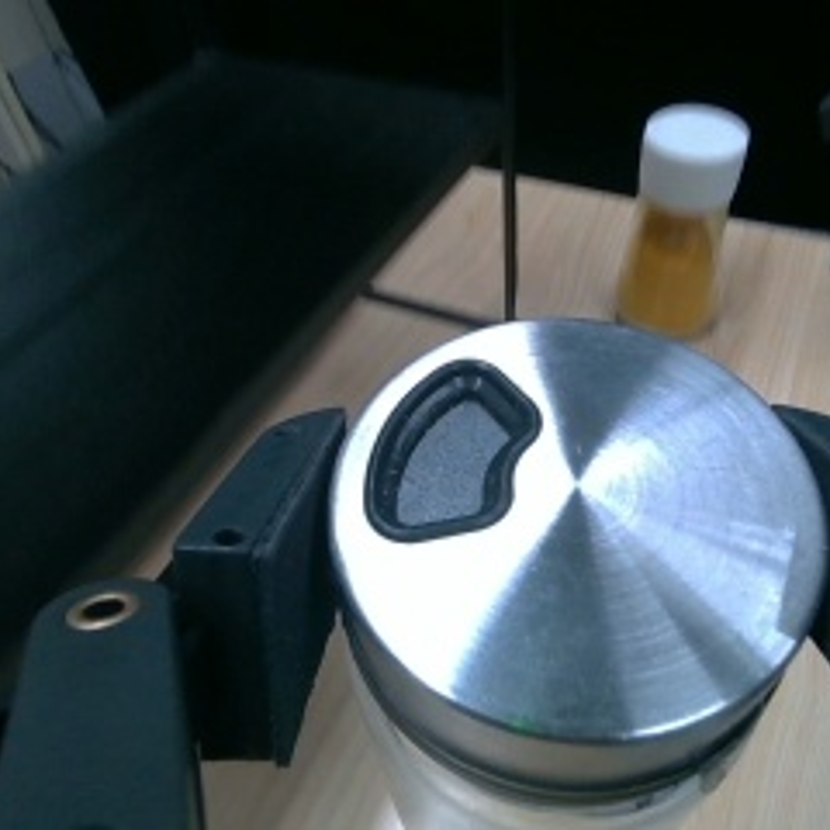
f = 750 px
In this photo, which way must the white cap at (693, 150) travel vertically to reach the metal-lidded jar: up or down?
Down.
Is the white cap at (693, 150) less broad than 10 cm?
Yes.
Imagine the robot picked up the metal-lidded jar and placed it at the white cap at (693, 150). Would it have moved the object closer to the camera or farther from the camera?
Farther.
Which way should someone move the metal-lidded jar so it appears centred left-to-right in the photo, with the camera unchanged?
Left.
